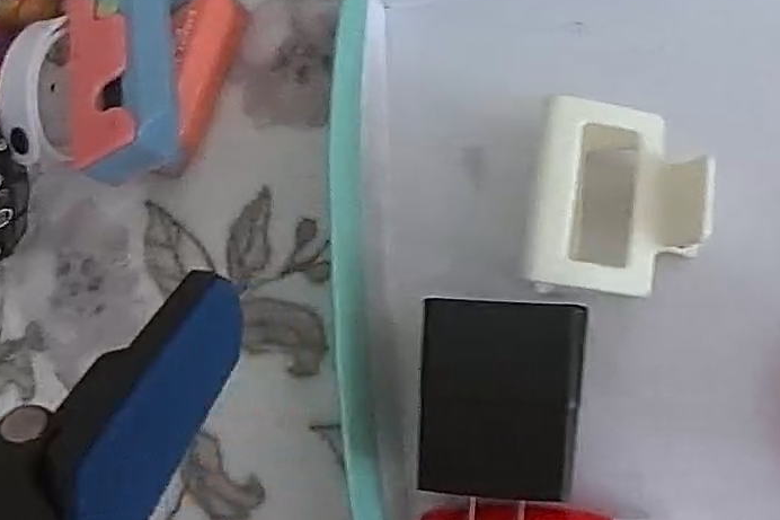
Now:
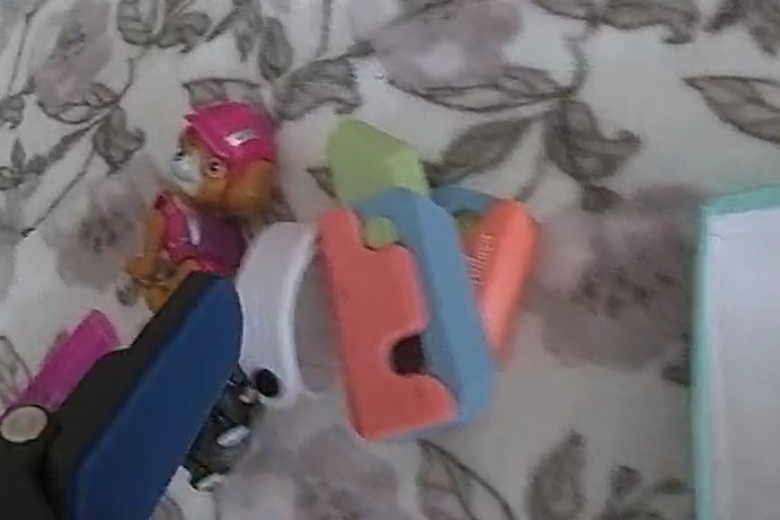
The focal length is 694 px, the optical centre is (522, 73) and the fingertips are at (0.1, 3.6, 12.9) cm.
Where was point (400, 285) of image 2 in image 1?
[113, 41]
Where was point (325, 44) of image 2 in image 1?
out of view
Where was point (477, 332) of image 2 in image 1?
[166, 75]
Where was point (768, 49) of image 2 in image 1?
out of view
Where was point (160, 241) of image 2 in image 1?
out of view
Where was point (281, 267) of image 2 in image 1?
[33, 41]
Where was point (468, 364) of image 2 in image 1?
[150, 96]
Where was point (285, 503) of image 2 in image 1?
[48, 275]
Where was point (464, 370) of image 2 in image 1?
[146, 100]
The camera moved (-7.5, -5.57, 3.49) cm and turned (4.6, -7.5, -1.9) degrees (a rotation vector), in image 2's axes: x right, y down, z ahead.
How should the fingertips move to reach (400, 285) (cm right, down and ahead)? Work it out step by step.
Match in image 1: (113, 41)
Lens distortion: too large to triangulate
Depth by eye ~ 18.2 cm
Right of the camera ~ -3.3 cm
Down from the camera ~ 5.8 cm
From the fingertips = (right, down, depth) - fingertips = (-3.3, 5.8, 18.2) - (0.1, 3.6, 12.9) = (-3.4, 2.2, 5.3) cm
Between the fingers? no
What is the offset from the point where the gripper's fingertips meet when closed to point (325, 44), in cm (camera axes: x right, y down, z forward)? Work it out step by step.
Match in image 1: out of view, so can't triangulate
Depth by eye ~ 27.7 cm
Right of the camera ~ -8.1 cm
Down from the camera ~ -1.2 cm
From the fingertips = (right, down, depth) - fingertips = (-8.1, -1.2, 27.7) - (0.1, 3.6, 12.9) = (-8.2, -4.8, 14.8) cm
Between the fingers? no
